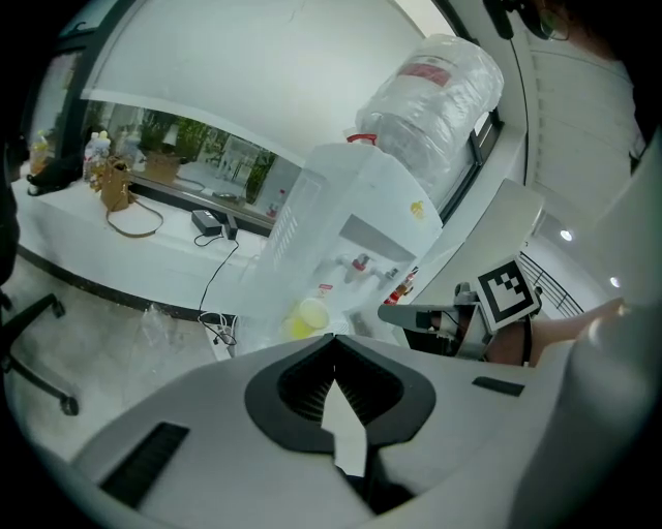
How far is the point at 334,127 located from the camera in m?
0.64

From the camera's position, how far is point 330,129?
641 mm

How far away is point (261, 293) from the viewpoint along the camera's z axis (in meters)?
0.40

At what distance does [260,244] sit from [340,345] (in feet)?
2.29

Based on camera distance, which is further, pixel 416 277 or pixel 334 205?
pixel 416 277

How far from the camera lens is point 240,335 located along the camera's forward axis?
1.820ft

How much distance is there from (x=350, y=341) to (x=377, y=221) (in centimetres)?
19.9

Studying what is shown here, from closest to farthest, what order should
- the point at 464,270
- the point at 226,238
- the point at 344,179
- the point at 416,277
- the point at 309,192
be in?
the point at 344,179
the point at 309,192
the point at 226,238
the point at 464,270
the point at 416,277

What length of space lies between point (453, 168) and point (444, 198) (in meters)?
0.29

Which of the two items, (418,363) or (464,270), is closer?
(418,363)

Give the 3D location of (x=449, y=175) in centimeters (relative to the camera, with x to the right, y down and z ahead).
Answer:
(103.0, -76.9, 107.7)

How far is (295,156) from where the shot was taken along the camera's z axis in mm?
672

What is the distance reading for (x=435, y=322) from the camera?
16.4 cm

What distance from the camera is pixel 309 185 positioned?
310 millimetres

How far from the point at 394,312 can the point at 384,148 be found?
31.6cm

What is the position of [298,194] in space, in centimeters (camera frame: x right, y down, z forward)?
(-8.2, -16.3, 35.5)

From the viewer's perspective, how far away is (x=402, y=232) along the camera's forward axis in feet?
0.93
